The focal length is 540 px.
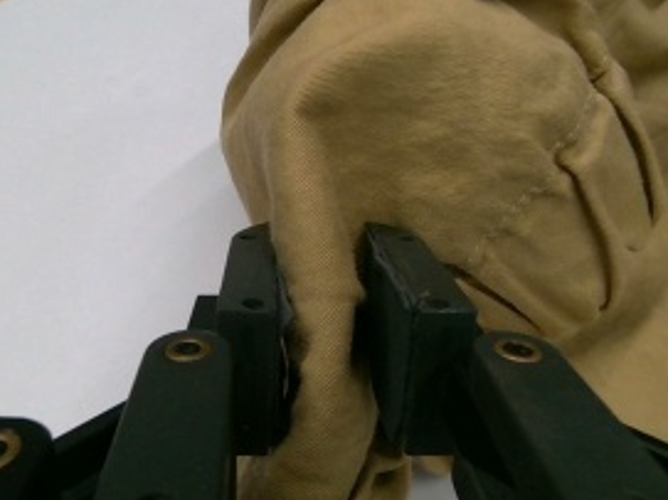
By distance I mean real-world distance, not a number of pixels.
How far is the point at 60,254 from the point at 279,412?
0.420ft

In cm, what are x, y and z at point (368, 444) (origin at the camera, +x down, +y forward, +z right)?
(3.3, 9.1, 0.6)

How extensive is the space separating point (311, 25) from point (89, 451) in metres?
0.078

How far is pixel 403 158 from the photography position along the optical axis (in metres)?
0.097

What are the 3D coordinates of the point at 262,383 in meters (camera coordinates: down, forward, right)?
(0.019, 0.077, -0.011)

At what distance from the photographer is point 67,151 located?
0.209 m

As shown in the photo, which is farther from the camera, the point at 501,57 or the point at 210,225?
the point at 210,225

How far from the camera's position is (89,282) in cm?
16.8

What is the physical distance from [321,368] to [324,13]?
0.062m

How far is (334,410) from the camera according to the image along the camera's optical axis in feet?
0.274

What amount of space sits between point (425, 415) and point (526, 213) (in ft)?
0.155

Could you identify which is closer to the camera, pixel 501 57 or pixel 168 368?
pixel 168 368

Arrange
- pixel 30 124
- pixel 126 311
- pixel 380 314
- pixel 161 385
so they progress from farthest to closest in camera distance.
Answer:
pixel 30 124 > pixel 126 311 > pixel 380 314 > pixel 161 385

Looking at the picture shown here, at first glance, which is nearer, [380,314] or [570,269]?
[380,314]

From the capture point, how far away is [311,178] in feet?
0.299

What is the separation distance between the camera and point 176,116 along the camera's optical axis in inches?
8.64

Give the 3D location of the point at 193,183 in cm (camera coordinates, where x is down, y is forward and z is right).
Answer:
(-2.5, 19.4, -5.2)

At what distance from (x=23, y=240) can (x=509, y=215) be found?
162 millimetres

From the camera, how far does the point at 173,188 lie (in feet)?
0.633

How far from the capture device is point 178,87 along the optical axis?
0.232 meters

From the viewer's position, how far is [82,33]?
267 mm

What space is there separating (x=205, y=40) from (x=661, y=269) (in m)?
0.211

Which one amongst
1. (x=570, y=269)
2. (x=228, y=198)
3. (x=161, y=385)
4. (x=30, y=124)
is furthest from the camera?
(x=30, y=124)
